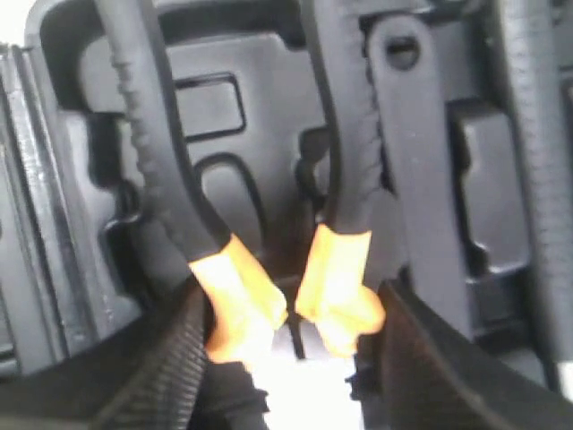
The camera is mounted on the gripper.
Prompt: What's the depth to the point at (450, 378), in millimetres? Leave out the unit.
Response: 72

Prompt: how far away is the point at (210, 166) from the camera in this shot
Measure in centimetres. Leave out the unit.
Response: 11.6

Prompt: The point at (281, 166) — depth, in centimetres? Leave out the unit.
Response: 11.7

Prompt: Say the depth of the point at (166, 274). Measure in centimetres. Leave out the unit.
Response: 12.9

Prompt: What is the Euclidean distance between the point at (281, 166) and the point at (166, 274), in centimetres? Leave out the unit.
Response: 4.7

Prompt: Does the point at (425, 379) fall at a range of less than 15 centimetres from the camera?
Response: yes

